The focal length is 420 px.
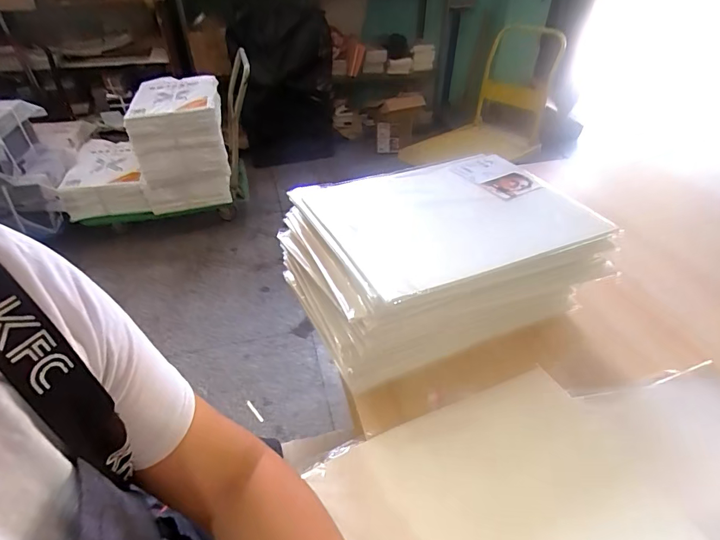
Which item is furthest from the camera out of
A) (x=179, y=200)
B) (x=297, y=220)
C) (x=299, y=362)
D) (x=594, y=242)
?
(x=179, y=200)

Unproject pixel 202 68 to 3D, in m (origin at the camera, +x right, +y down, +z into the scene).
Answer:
(-0.754, -0.965, 1.999)

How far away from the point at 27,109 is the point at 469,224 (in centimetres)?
189.3

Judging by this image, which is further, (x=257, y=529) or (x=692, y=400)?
(x=692, y=400)

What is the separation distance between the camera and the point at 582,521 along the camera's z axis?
44.7cm

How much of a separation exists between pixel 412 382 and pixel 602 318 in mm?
319

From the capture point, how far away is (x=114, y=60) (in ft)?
6.341

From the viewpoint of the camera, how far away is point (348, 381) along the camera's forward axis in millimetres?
531

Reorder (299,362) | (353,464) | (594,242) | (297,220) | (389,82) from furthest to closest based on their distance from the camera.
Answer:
(389,82) > (299,362) > (297,220) > (594,242) > (353,464)

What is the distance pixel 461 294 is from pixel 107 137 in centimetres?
209.3

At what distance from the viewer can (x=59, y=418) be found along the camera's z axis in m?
0.202

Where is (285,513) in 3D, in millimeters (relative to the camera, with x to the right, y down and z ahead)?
(-60, 197, 337)

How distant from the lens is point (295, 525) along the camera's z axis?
0.335m

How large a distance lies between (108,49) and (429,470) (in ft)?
7.359

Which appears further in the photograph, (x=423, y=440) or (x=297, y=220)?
(x=297, y=220)

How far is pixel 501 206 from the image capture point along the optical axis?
0.602 m

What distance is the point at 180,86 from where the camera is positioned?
1739mm

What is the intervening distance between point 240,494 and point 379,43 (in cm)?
243.0

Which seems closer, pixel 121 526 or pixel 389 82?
pixel 121 526

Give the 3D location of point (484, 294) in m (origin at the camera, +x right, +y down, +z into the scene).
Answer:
(0.155, 0.030, 0.522)

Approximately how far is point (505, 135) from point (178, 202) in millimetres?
1951

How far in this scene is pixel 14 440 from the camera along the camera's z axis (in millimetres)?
183

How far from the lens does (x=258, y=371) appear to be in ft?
5.190
